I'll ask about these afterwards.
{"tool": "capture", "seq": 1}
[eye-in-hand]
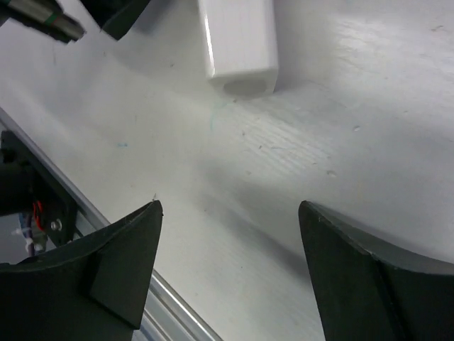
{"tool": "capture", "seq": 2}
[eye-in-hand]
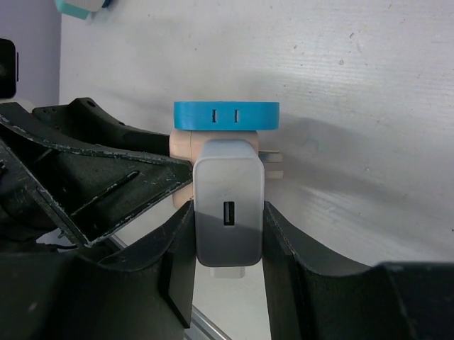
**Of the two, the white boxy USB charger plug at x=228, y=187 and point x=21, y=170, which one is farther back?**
point x=21, y=170

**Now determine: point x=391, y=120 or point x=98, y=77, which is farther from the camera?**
point x=98, y=77

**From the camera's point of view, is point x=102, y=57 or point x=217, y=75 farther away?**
point x=102, y=57

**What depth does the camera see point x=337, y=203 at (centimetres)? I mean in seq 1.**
14.1

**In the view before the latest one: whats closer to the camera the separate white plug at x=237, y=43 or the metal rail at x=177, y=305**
separate white plug

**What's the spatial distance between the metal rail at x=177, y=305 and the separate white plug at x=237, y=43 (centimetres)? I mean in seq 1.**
20.2

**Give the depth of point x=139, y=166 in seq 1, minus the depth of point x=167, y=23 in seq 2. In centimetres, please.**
-8.8

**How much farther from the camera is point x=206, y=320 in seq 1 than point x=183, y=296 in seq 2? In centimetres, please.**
11.5

